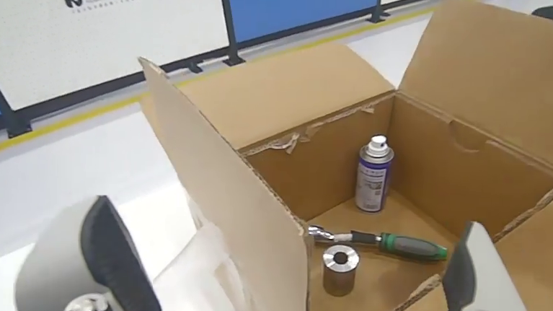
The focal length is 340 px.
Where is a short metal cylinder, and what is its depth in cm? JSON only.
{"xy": [342, 260], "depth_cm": 39.6}
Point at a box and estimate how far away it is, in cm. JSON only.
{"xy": [502, 102], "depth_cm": 35.6}
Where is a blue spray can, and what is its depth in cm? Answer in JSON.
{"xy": [374, 167], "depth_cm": 44.2}
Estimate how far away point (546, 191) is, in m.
0.333
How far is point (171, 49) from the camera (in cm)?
229.1
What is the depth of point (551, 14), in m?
0.325
